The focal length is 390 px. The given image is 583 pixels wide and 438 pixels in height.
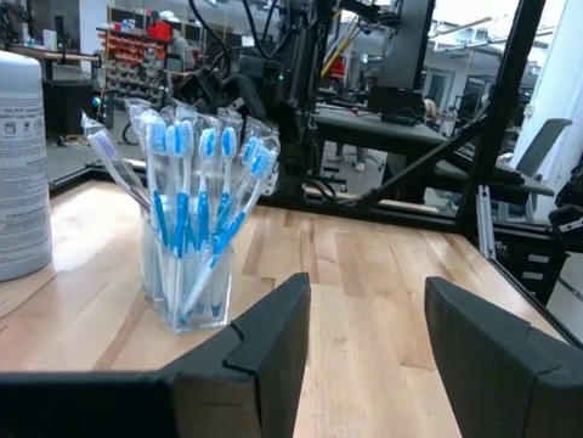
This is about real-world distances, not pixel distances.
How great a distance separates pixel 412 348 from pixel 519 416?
29.3cm

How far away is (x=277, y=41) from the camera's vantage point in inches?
21.97

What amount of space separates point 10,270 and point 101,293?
0.077 metres

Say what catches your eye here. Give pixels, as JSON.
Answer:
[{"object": "cup", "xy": [190, 292]}]

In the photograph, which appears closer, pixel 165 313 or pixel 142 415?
pixel 142 415

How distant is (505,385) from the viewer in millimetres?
62

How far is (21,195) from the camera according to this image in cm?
34.5

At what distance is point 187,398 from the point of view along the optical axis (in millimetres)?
39

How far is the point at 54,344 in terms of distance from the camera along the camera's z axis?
0.985ft

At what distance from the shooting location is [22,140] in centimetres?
33.5

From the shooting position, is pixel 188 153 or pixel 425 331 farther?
pixel 425 331

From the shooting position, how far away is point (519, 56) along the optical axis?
589 mm

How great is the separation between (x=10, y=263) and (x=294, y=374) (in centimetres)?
36.2

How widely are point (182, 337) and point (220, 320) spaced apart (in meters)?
0.036

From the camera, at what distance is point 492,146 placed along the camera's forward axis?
64.1 centimetres

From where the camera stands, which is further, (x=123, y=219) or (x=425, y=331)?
(x=123, y=219)

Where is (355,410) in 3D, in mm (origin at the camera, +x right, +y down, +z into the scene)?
(45, 134, 270)

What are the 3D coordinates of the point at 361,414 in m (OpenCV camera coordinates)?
(0.049, 0.135, 0.267)
